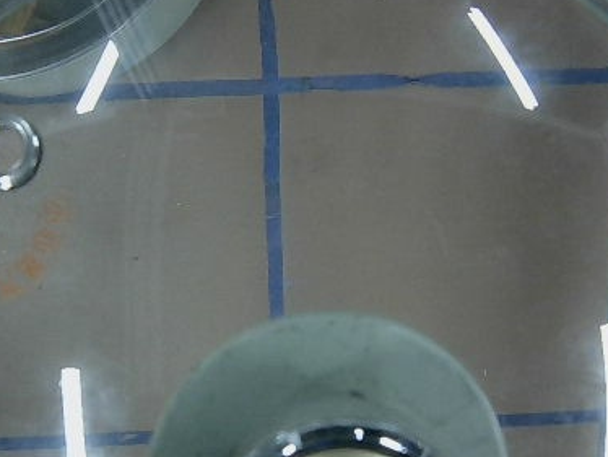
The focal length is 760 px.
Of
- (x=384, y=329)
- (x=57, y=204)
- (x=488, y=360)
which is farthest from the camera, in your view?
(x=488, y=360)

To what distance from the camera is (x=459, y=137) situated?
0.500 metres

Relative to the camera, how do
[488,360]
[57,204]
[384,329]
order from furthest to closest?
[488,360] > [57,204] > [384,329]

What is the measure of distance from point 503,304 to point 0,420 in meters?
0.355

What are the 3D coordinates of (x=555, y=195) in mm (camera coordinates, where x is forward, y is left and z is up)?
(512, -167, 21)

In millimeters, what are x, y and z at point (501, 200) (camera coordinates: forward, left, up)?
(510, -131, 18)

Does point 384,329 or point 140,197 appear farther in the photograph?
point 140,197

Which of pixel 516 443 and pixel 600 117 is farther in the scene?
pixel 516 443

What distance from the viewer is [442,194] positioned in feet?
1.661

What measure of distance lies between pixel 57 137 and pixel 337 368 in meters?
0.375

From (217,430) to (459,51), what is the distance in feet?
1.271

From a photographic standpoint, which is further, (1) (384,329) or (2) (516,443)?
(2) (516,443)

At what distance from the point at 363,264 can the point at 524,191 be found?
0.117 metres

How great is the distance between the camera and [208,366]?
157 millimetres

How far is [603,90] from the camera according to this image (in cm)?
50.3

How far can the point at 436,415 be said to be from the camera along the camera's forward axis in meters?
0.154

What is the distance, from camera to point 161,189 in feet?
1.610

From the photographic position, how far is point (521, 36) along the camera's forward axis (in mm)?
492

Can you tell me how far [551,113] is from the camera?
1.649 feet

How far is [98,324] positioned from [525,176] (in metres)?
0.302

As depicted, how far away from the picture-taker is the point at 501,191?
20.04 inches

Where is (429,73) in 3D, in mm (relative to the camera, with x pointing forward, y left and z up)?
(492, -80, 98)

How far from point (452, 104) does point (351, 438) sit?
393 mm
